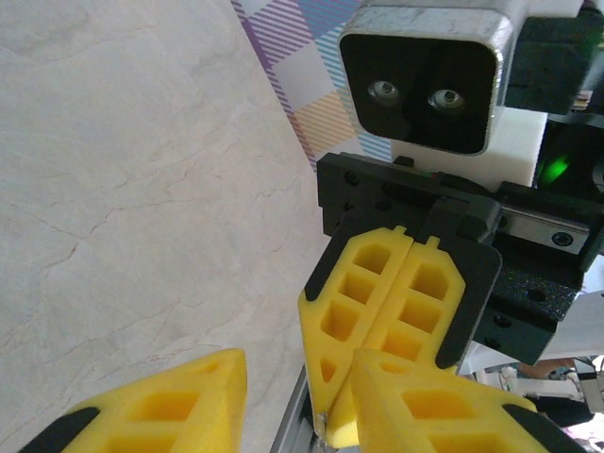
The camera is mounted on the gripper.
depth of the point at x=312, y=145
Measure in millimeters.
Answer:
698 millimeters
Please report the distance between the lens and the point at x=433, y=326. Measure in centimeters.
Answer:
11 centimeters
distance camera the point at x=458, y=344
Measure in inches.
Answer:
4 inches
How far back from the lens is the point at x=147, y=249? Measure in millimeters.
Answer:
283 millimeters
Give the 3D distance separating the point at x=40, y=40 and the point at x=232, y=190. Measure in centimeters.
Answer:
21 centimeters
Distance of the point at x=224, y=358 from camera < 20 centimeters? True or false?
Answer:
true
